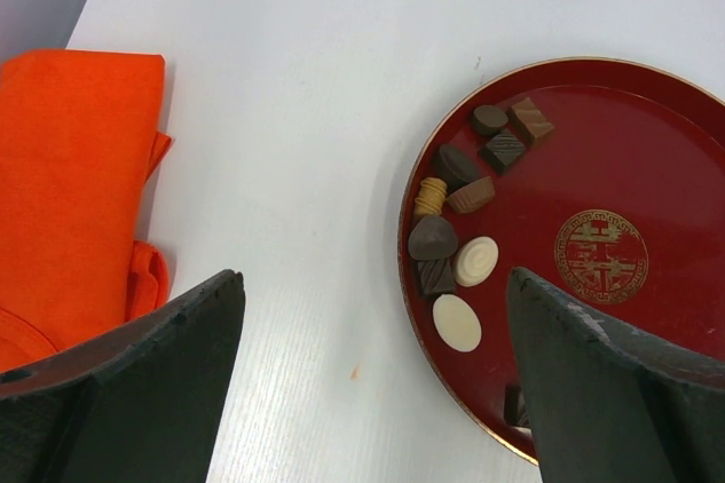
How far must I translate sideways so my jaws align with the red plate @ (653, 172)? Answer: right 0.215 m
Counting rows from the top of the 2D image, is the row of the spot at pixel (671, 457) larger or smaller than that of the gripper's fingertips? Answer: larger
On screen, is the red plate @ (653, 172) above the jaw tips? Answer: yes
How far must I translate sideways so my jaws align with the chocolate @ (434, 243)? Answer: right 0.040 m
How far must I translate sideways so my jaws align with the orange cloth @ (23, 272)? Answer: left 0.232 m
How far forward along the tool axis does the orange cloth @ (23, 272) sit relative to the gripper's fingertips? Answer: 0.098 m
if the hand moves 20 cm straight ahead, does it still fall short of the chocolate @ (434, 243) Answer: no
